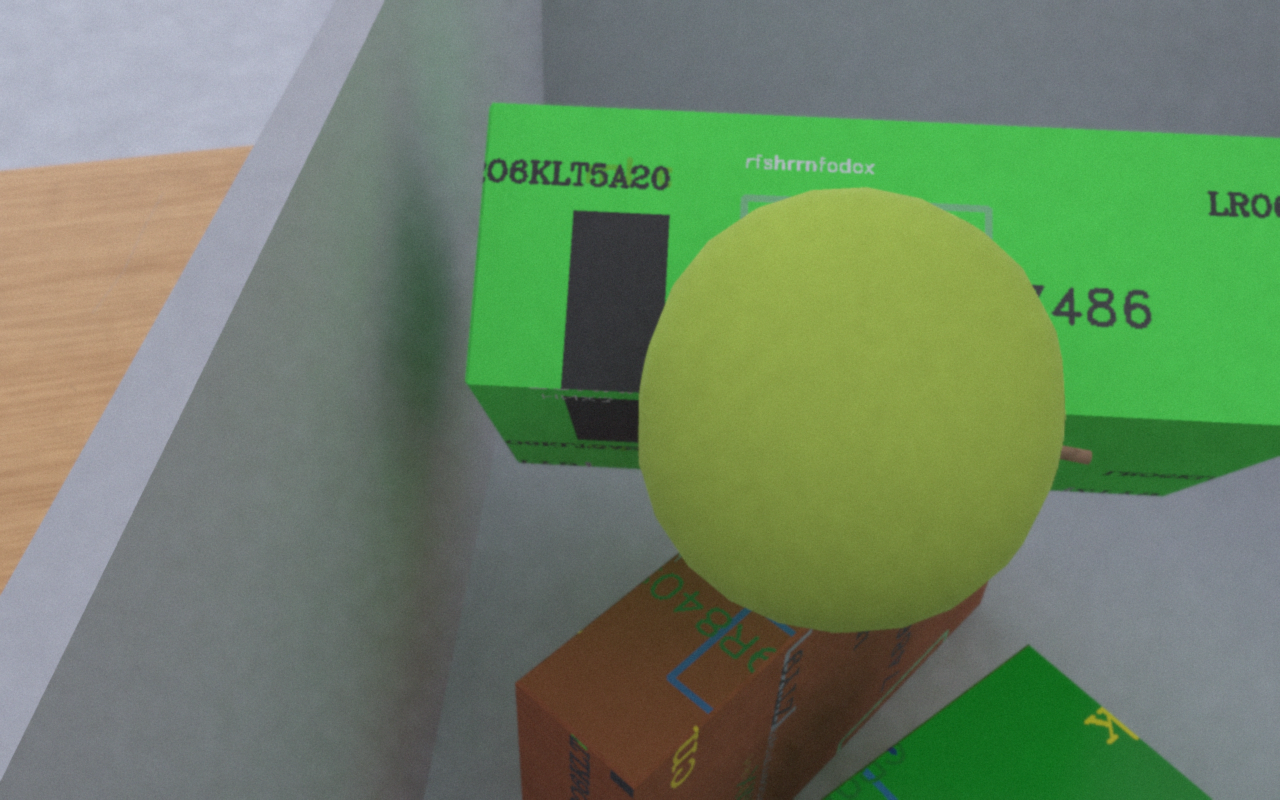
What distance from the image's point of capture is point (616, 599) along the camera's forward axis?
1.340 feet

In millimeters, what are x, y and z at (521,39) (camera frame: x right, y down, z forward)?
(-46, -139, 466)

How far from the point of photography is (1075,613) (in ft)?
1.348

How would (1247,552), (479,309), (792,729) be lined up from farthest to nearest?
(1247,552) → (792,729) → (479,309)

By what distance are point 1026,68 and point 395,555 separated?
38.1cm

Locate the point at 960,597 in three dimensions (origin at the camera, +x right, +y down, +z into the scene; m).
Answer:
(0.052, 0.032, 0.195)

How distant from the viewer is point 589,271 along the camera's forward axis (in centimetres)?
25.6

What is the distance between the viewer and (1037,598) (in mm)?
415

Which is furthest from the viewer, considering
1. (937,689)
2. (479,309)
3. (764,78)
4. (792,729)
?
(764,78)

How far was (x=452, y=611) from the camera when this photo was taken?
383mm

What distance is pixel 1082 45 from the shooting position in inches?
20.67

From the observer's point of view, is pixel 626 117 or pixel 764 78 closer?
pixel 626 117

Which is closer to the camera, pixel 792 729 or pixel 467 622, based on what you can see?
pixel 792 729

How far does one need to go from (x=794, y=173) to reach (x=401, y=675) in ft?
0.523

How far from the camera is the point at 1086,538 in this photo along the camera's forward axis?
436 mm

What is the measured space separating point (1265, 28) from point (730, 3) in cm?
22.9

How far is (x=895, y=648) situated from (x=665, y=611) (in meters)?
0.101

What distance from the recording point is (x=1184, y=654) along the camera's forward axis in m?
0.400

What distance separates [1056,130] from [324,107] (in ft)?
0.505

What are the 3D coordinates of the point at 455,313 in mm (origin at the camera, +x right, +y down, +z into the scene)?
(-54, -26, 355)

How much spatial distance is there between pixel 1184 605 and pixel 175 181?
1.601ft

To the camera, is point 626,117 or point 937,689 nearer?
point 626,117

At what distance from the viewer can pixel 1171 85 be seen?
535mm
